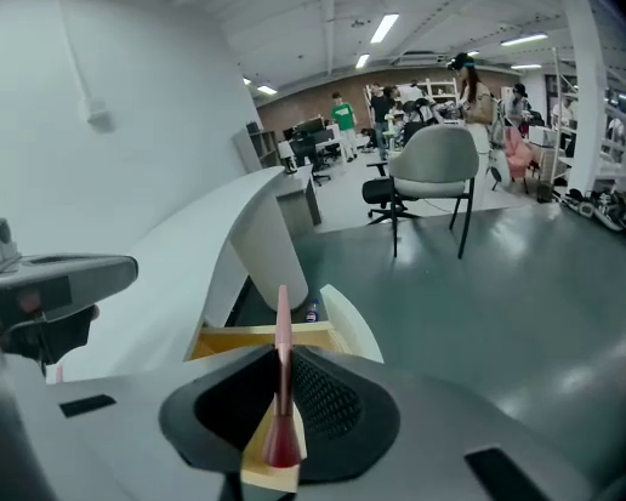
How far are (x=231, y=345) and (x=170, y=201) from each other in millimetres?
771

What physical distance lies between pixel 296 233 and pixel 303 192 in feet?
1.371

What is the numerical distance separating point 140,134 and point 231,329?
942 millimetres

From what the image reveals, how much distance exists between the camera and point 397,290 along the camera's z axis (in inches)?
39.83

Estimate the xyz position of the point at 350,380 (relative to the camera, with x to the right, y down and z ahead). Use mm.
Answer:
(16, 52, 65)

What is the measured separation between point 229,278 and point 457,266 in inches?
56.14

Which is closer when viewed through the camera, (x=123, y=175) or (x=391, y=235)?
(x=123, y=175)

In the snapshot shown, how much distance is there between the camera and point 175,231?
0.454 m

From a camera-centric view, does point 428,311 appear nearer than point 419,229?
Yes

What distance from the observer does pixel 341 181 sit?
341.0 cm

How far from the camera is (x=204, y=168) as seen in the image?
0.955 metres

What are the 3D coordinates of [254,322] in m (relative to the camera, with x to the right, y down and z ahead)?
(-0.350, 0.438, 1.038)

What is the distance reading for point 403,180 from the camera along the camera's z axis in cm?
95.5

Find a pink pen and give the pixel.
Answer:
(282, 314)

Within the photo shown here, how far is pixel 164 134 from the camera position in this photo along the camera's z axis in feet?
2.168

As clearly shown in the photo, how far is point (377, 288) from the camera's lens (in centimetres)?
105.8

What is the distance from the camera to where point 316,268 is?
1314 mm

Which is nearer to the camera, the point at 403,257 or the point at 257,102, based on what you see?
the point at 403,257
